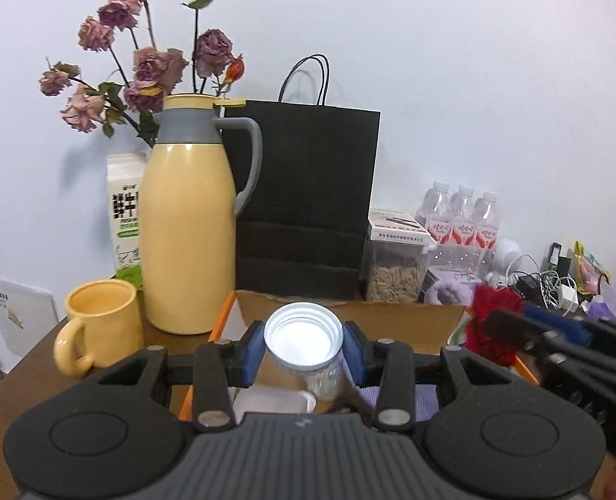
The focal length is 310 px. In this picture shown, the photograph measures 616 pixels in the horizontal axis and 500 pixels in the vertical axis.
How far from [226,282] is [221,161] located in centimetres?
16.3

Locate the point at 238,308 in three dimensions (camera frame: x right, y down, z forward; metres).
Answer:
(-0.088, 0.074, 0.380)

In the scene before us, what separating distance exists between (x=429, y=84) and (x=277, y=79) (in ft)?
1.011

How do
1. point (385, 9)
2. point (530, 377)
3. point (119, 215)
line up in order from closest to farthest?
point (530, 377) < point (119, 215) < point (385, 9)

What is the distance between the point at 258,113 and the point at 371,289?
356 mm

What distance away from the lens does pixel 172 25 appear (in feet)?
1.558

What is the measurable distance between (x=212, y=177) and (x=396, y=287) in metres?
0.355

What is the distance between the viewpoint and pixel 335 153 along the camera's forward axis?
470 millimetres

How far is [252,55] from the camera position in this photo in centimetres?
51.0

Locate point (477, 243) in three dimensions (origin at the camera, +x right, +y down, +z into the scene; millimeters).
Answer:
(359, -15, 585)

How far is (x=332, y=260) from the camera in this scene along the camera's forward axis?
20.48 inches

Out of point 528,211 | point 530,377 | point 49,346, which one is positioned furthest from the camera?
point 528,211

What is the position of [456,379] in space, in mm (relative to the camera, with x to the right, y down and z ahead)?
(42, 36, 74)

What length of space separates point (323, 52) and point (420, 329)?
523 mm

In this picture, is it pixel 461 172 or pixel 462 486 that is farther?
pixel 461 172

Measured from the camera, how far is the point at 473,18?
468 millimetres

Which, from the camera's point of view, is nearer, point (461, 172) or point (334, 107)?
point (334, 107)

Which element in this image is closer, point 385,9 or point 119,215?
point 119,215

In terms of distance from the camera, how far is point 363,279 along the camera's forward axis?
56.7 cm

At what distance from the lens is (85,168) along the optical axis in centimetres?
56.7

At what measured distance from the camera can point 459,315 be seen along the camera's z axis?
1.321 ft

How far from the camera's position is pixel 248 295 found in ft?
1.251

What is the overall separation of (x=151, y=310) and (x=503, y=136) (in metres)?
0.765
